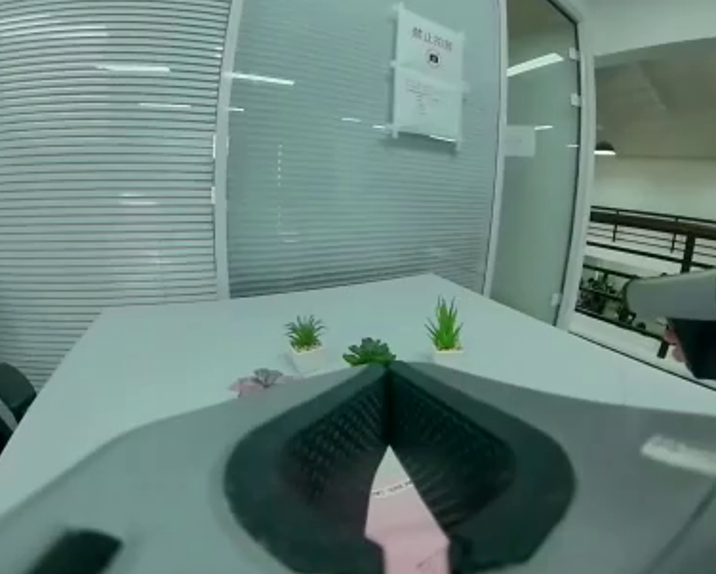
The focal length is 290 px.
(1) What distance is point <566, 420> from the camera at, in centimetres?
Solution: Roughly 6 centimetres.
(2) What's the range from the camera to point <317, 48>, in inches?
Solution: Roughly 26 inches.
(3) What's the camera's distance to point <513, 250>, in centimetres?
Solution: Roughly 156 centimetres.
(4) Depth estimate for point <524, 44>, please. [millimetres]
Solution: Roughly 1094 millimetres.
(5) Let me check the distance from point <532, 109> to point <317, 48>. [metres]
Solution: Roughly 1.38 metres.
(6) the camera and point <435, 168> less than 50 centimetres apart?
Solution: No.
